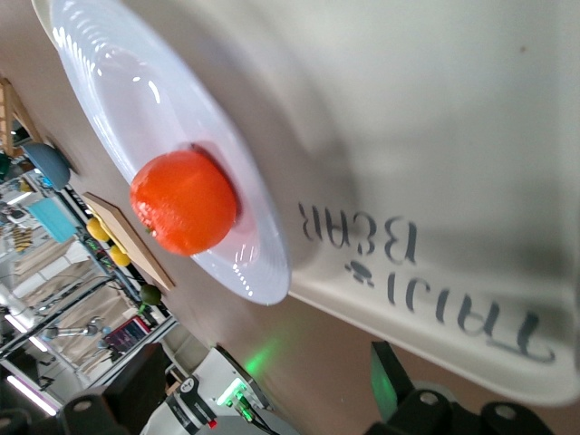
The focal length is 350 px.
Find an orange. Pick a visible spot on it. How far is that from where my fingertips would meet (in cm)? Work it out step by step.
Where the fingertips would meet: pixel (269, 346), depth ≈ 16.4 cm
Orange: pixel (183, 202), depth ≈ 22.7 cm
Forward = object depth − fingertip depth = 22.7 − 16.4 = 6.3 cm
Right of the fingertips ≈ -5.9 cm
Down from the fingertips ≈ -7.0 cm
Distance = √(forward² + right² + down²) = √(6.3² + (-5.9)² + (-7.0)²) = 11.1 cm
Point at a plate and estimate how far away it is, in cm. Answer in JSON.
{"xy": [119, 101], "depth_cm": 25.7}
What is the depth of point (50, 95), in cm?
53.3
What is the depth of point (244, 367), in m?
0.878
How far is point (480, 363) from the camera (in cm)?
17.0
